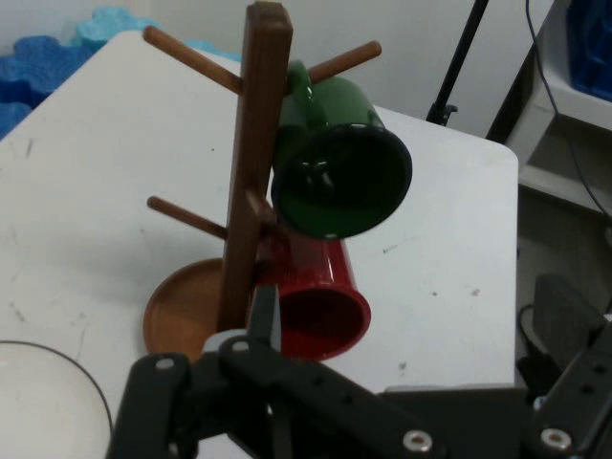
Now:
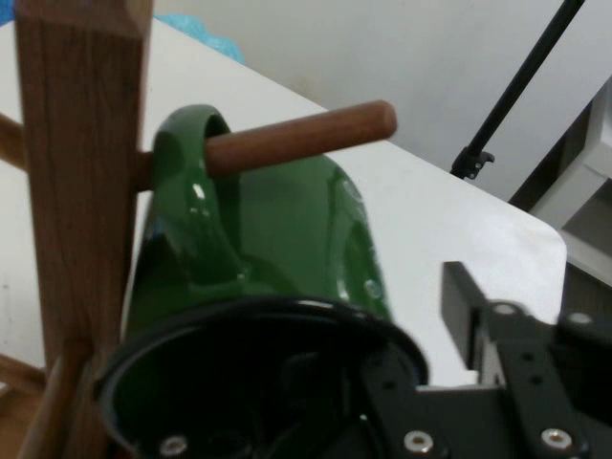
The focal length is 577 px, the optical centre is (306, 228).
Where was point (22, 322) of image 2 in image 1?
[162, 246]
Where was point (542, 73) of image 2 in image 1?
[486, 37]
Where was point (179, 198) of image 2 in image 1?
[302, 94]
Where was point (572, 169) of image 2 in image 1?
[526, 112]
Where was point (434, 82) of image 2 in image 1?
[401, 60]
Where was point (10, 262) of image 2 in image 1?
[142, 213]
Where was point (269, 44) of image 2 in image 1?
hidden
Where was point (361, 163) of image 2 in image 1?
hidden
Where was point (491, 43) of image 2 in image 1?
[441, 20]
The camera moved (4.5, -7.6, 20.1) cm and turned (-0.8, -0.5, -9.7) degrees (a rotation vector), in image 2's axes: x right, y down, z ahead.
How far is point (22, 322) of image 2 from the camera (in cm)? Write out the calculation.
Same point in image 1: (162, 246)
Lens distortion: small
Corrected for the turn = (162, 246) rotated by (0.8, 0.5, 9.7) degrees = (167, 214)
Shift in x = 167 − 22 = 145 px
Pixels from centre = 167 − 306 = -139 px
Depth = (focal length × move right − pixels from centre × move ahead) ÷ shift = (577 × 4.5 − (-139) × 20.1) ÷ 145 = (2596.5 − (-2793.9)) ÷ 145 = 5390.4 ÷ 145 = 37.2 cm
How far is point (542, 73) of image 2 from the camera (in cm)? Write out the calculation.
Same point in image 1: (486, 37)
Lens distortion: small
Corrected for the turn = (486, 37) rotated by (0.8, 0.5, 9.7) degrees = (523, 61)
Shift in x = 523 − 542 = -19 px
Pixels from centre = 523 − 306 = 217 px
Depth = (focal length × move right − pixels from centre × move ahead) ÷ shift = (577 × 4.5 − 217 × 20.1) ÷ (-19) = (2596.5 − 4361.7) ÷ (-19) = -1765.2 ÷ (-19) = 92.9 cm
